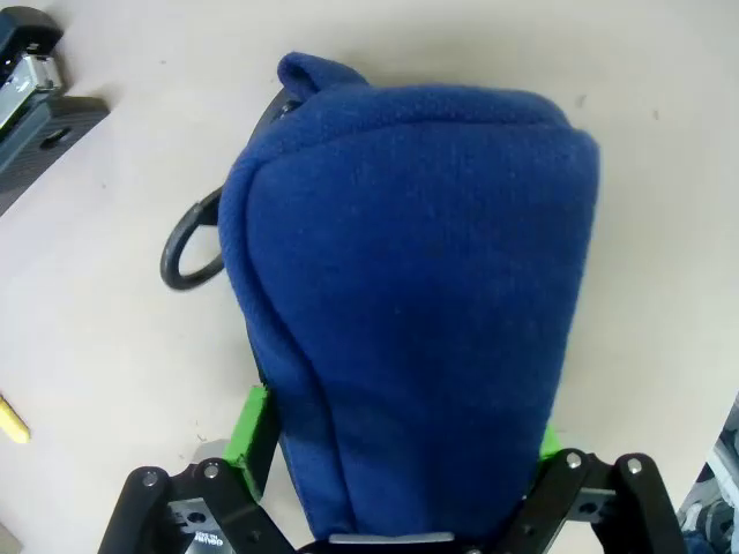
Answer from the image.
[request] which of the surface at (711,341) and the navy blue fabric pouch near (416,301) does the camera see from farther away
Use a full sentence.
[reply] Between the navy blue fabric pouch near (416,301) and the surface at (711,341), the one that lies farther from the camera is the surface at (711,341).
[request] As seen in the photo, which lies farther from the camera: the surface at (81,275) or the surface at (417,485)? Use a full sentence.
[reply] Depth comparison of the surface at (81,275) and the surface at (417,485): the farther is the surface at (81,275).
[request] From the camera, how far is the surface at (367,150) (inches)? Round it. Use a full sentence.
[reply] Measured from the camera, the surface at (367,150) is 3 in away.
[request] distance from camera to the surface at (298,156) (inches)? Round it. Use a full sentence.
[reply] The depth of the surface at (298,156) is 3 in.
